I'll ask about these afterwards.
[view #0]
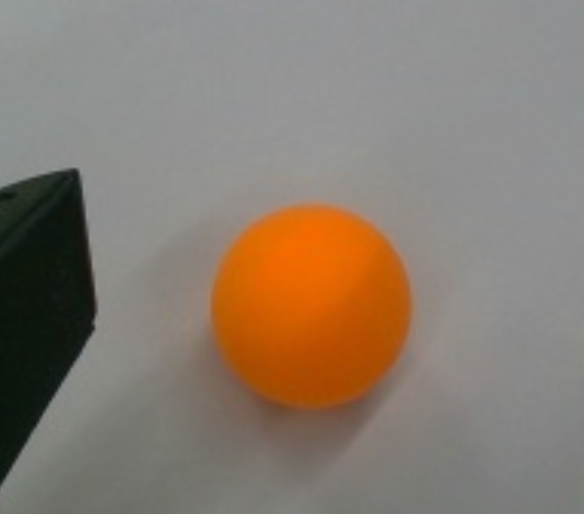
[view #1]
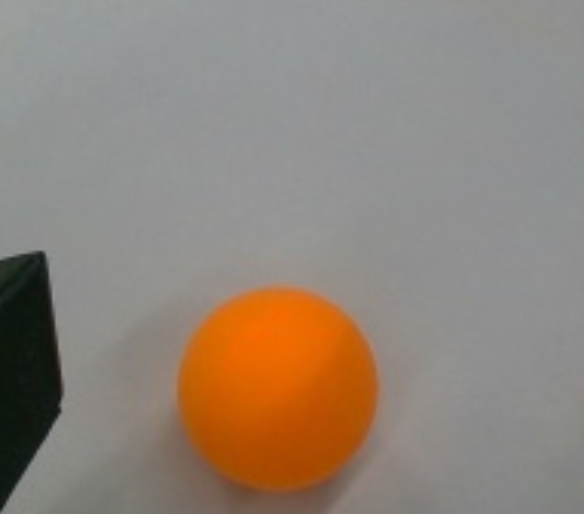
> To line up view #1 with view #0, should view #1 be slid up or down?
up
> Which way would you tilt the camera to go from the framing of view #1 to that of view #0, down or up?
down
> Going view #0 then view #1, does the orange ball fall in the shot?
yes
